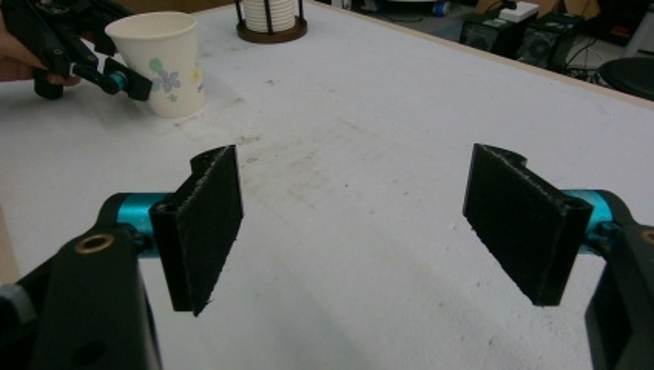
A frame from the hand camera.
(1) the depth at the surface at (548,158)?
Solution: Approximately 277 millimeters.
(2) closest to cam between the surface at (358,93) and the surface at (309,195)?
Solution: The surface at (309,195).
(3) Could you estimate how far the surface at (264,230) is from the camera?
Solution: Approximately 223 millimeters.
